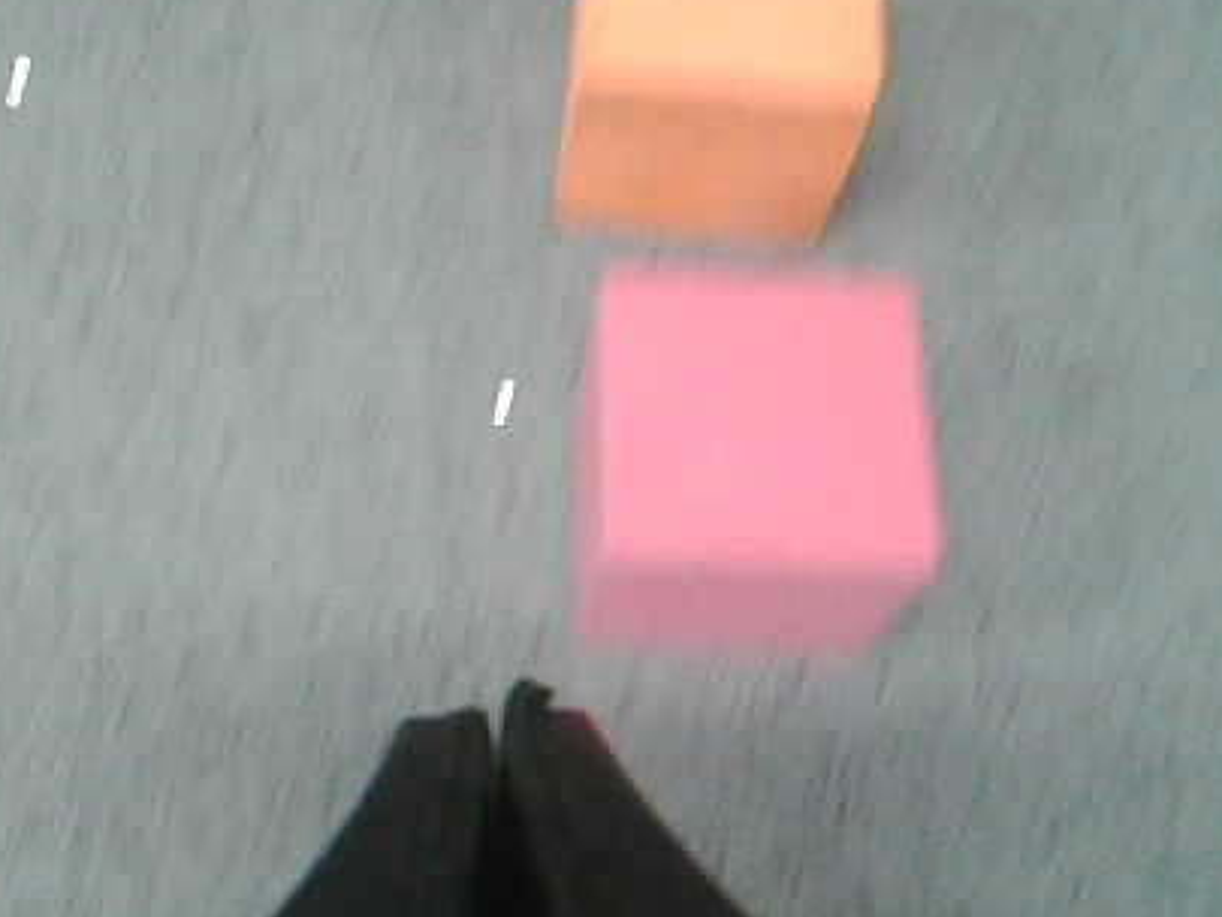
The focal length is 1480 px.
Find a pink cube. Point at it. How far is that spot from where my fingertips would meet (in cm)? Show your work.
Where the fingertips would meet: pixel (485, 899), depth ≈ 11.6 cm
Pink cube: pixel (761, 469), depth ≈ 26.1 cm
Ahead = object depth − fingertip depth = 26.1 − 11.6 = 14.5 cm
Right of the fingertips ≈ 4.8 cm
Down from the fingertips ≈ -3.4 cm
Total distance = √(ahead² + right² + down²) = √(14.5² + 4.8² + (-3.4)²) = 15.6 cm
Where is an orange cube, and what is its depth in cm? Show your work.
Position in the image: (725, 67)
Opposite edges: (578, 33), (881, 60)
Size in pixels = √((881 − 578)² + (60 − 33)²) = 304 px
True size ≈ 6.0 cm
Depth = focal length × true size / size in pixels = 1480 × 6.0 / 304 = 29.2 cm
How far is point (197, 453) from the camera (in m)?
0.327
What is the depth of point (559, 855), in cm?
9.1
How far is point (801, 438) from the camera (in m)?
0.263
